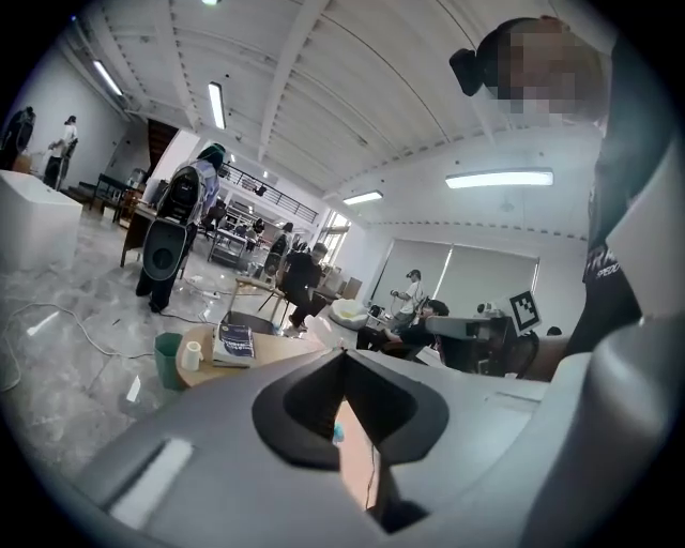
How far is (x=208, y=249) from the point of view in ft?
10.909

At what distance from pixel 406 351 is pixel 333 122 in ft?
10.313

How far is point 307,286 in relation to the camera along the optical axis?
218.6cm

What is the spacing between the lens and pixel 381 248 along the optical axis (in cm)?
476.2

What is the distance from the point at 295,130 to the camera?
7.146 ft

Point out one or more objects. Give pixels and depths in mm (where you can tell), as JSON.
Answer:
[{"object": "white cup", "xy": [191, 354]}, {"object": "book", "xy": [233, 344], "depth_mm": 629}, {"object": "green bin", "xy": [167, 360]}, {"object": "oval wooden bench", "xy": [277, 346], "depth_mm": 915}]

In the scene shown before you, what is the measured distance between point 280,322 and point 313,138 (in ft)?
10.023

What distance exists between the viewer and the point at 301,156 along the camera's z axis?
2.974 m

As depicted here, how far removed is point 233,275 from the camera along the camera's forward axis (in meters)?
3.172

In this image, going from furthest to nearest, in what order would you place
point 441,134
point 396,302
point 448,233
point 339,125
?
point 396,302 > point 448,233 > point 339,125 > point 441,134

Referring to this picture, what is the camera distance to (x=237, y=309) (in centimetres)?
191.5

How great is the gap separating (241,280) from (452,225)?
4.021 meters

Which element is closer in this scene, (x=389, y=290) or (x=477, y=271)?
(x=477, y=271)

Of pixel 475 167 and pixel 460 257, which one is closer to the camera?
pixel 475 167

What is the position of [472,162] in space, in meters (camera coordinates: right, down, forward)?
(1.644, -1.383, 1.457)

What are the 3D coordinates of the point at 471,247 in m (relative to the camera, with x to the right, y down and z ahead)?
(2.749, -0.513, 2.862)

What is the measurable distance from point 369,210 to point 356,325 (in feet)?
10.322

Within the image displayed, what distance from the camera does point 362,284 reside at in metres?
4.966
